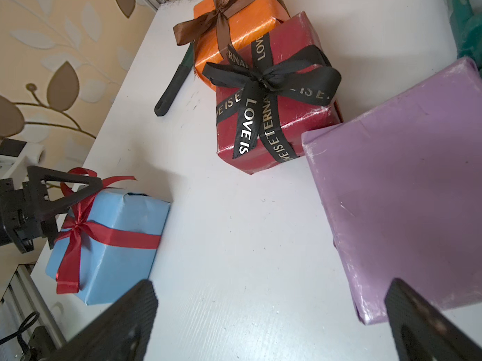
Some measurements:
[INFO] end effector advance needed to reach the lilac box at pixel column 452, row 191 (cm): 6.5
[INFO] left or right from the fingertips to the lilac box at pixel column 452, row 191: right
